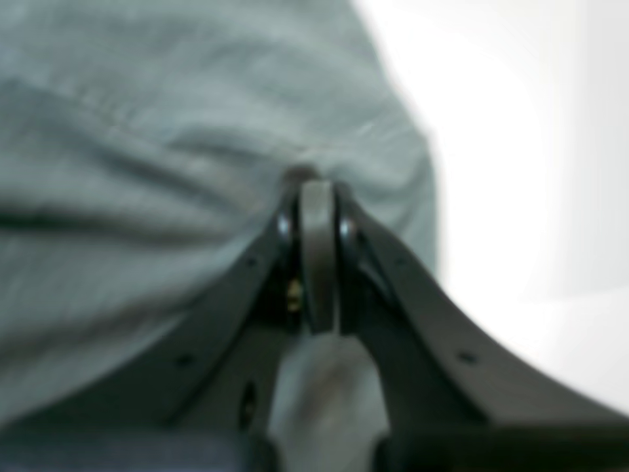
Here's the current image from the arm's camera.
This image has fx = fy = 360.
In this image, the depth of the surface at (601, 96) is roughly 0.183 m.
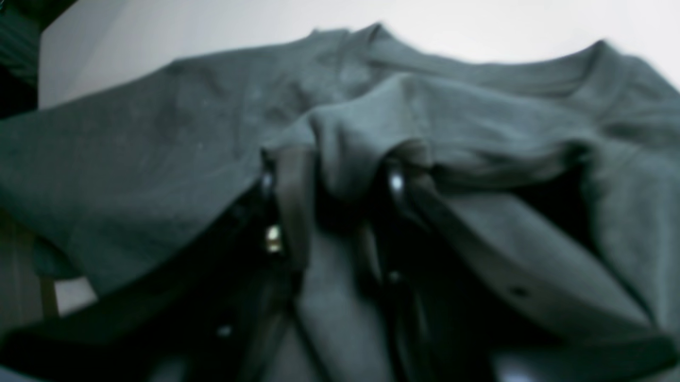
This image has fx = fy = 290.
In this image, the depth of the surface at (521, 16) is roughly 0.198 m.
